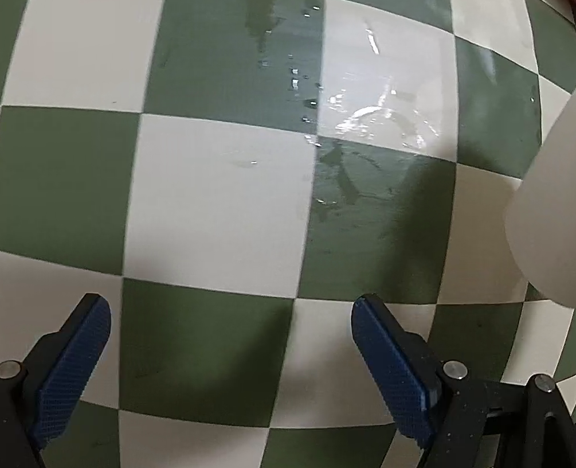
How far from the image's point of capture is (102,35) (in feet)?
0.434

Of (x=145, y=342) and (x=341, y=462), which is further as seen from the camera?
(x=341, y=462)

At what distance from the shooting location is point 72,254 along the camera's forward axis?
143 mm

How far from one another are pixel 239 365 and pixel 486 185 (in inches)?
6.58

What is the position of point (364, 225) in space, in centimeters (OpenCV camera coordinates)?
(3.7, -0.4, 16.8)

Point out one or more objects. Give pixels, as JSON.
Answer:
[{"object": "water puddle", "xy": [370, 109]}]

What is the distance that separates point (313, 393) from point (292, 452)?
0.144ft

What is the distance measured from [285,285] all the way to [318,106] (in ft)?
0.279

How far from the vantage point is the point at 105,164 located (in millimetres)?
141

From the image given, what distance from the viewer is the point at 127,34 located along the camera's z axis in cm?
13.5

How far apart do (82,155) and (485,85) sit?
226 mm

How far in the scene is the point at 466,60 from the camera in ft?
0.558

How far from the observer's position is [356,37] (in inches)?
6.15

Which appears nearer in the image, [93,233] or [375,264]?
[93,233]

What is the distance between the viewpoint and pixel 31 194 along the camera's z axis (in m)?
0.135

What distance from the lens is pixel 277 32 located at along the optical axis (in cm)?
14.9

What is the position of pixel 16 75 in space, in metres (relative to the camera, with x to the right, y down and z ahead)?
(-0.136, -0.078, 0.125)
